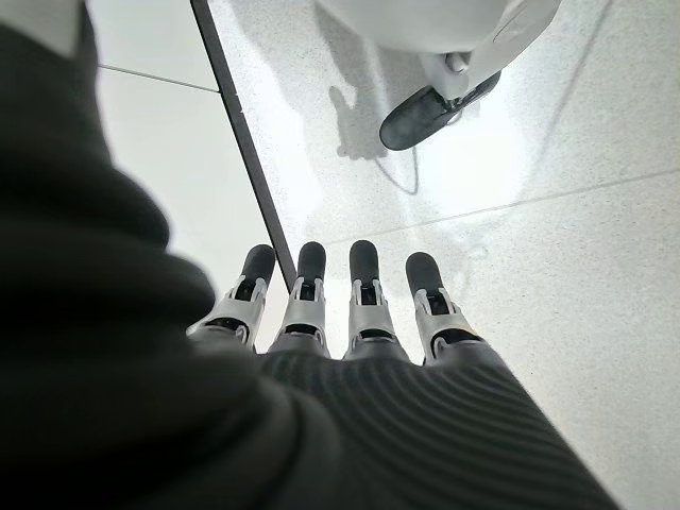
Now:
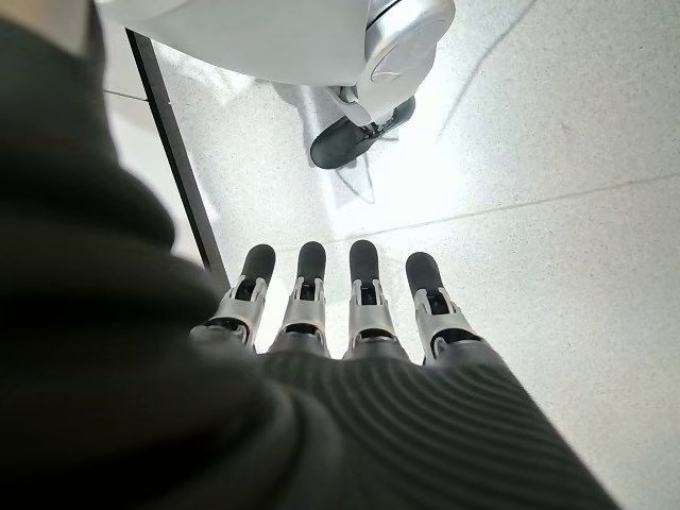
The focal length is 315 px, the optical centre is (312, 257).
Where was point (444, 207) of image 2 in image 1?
[534, 186]
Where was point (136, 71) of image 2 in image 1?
[208, 65]
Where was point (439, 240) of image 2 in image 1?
[526, 223]
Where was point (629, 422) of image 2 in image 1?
out of view
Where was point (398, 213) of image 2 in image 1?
[478, 194]
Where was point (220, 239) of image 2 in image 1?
[287, 228]
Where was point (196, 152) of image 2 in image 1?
[262, 142]
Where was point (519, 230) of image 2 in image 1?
[625, 209]
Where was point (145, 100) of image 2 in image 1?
[216, 91]
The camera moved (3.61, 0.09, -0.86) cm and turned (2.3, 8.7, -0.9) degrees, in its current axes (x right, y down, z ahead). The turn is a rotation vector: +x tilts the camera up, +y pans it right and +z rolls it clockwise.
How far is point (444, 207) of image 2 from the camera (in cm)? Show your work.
Match in image 1: (534, 186)
Lens distortion: small
With the camera's turn undone = (534, 186) rotated by (-2.3, -8.7, 0.9) degrees = (468, 208)
Disparity in x = 468 - 444 = 24 px
Pixels from centre = 468 - 312 = 156 px
Depth = (focal length × move right - pixels from centre × move ahead) / disparity = (315 × 3.61 - 156 × (-0.86)) / 24 = (1137.15 - (-134.16)) / 24 = 1271.31 / 24 = 53.0 cm
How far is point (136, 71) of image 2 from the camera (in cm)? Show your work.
Match in image 1: (208, 65)
Lens distortion: small
With the camera's turn undone = (208, 65) rotated by (-2.3, -8.7, 0.9) degrees = (158, 68)
Disparity in x = 158 - 136 = 22 px
Pixels from centre = 158 - 312 = -154 px
Depth = (focal length × move right - pixels from centre × move ahead) / disparity = (315 × 3.61 - (-154) × (-0.86)) / 22 = (1137.15 - 132.44) / 22 = 1004.71 / 22 = 45.7 cm
